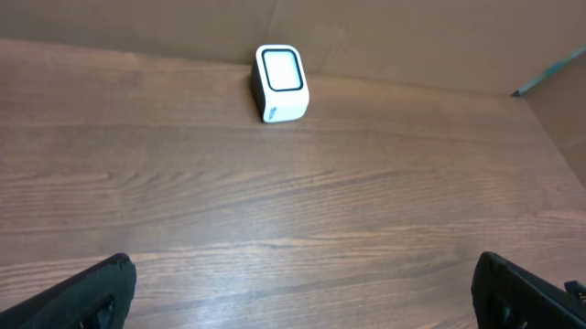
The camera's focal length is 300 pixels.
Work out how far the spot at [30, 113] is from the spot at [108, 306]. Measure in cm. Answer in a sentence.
The spot at [108, 306] lies at a distance from the spot at [30, 113] of about 51cm.
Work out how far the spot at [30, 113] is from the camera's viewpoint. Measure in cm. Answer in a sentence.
As far as I can tell, the spot at [30, 113] is 44cm from the camera.
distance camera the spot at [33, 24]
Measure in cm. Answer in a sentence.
As far as I can tell, the spot at [33, 24] is 50cm from the camera.
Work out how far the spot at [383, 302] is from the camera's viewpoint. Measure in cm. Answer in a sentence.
The camera sees the spot at [383, 302] at a depth of 48cm.
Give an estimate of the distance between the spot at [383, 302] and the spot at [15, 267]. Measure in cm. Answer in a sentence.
The segment joining the spot at [383, 302] and the spot at [15, 267] has a length of 50cm.
